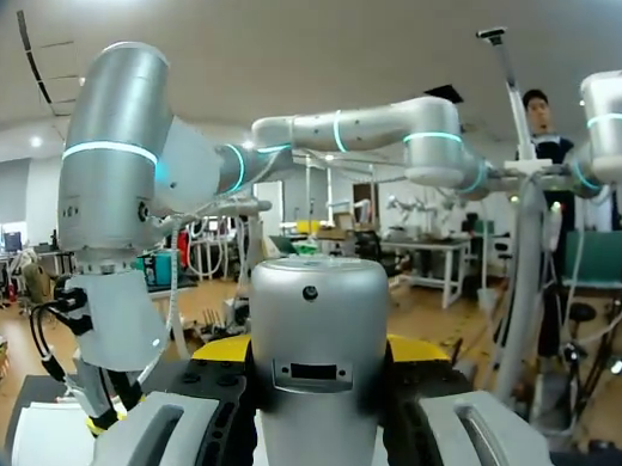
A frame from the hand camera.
- Who's closer to the camera, the point at (302, 363) or the point at (476, 256)?
a) the point at (302, 363) b) the point at (476, 256)
- a
- The point at (412, 325) is how far from the camera?
a) 2.2m b) 0.6m c) 1.1m
- a
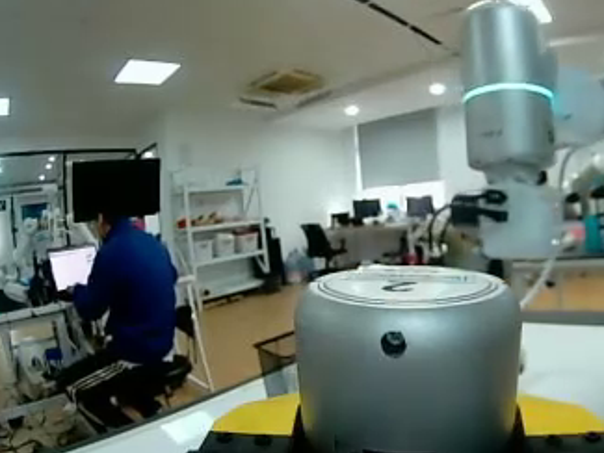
- Who's closer to the camera, the point at (378, 103) or the point at (290, 320)?
a) the point at (378, 103) b) the point at (290, 320)
- b
- The point at (573, 260) is how far from the camera?
a) 3.2m b) 2.0m c) 1.3m
- c
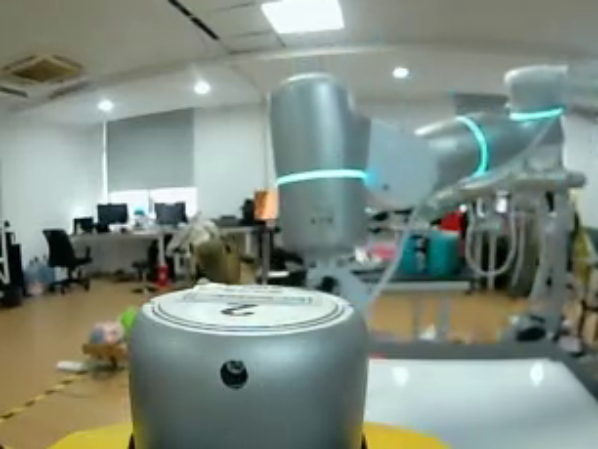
- Who's closer to the camera, the point at (32, 172) or the point at (317, 36)?
a) the point at (317, 36) b) the point at (32, 172)
- a
- The point at (569, 393) is how far from the camera?
a) 0.8m b) 0.5m c) 0.4m
- b
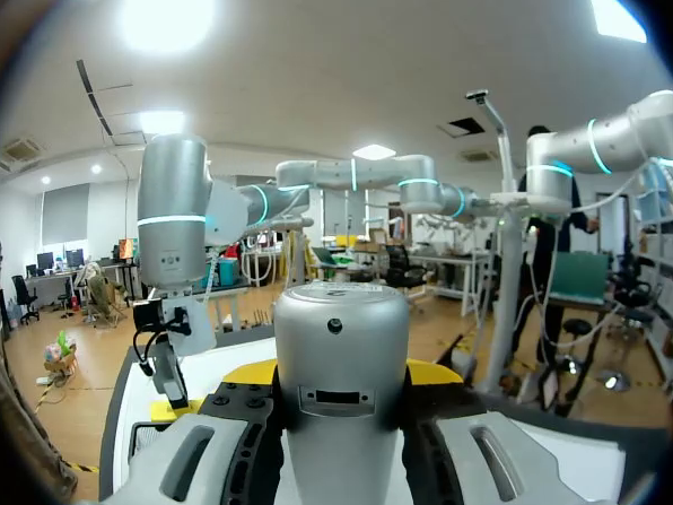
- Who's closer to the camera, the point at (461, 366) or the point at (351, 68)?
a) the point at (461, 366) b) the point at (351, 68)
- a
- The point at (435, 141) is how far from the camera?
a) 1.5m b) 2.3m c) 3.4m
- c
